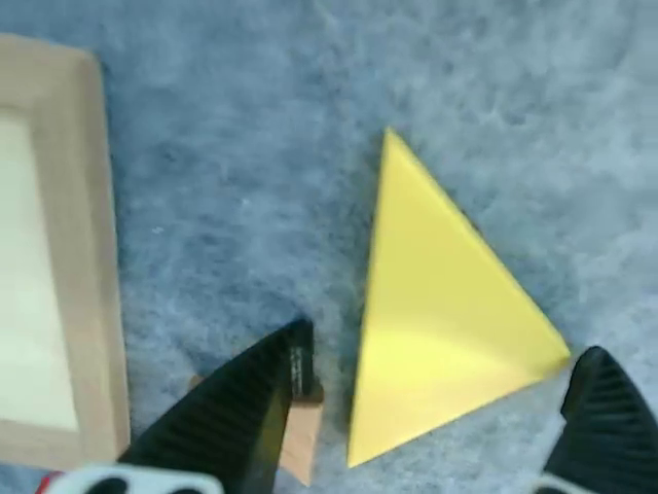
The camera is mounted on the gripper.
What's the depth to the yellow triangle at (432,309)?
100mm
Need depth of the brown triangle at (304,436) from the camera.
124mm
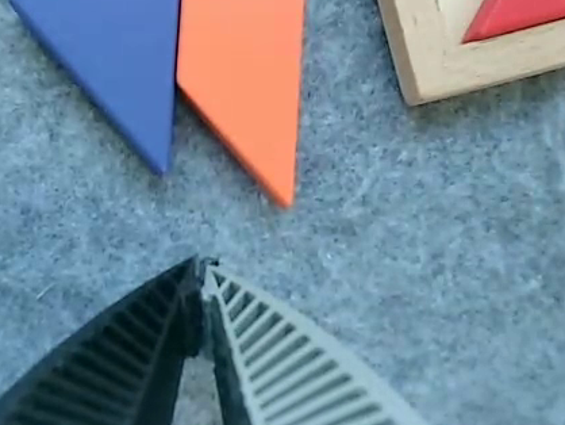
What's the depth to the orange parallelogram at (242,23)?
120mm
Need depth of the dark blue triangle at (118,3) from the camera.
116mm
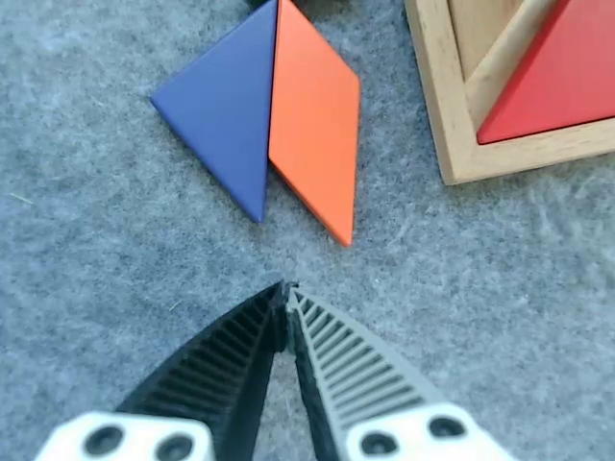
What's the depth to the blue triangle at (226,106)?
120mm
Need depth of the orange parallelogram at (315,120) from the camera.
122mm
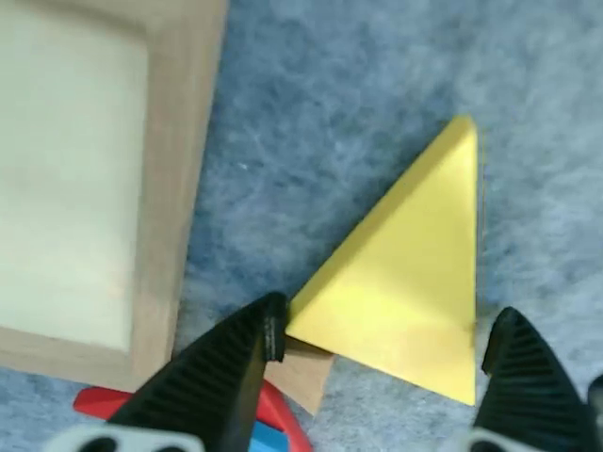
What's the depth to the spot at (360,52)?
76mm
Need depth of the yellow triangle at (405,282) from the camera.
98mm
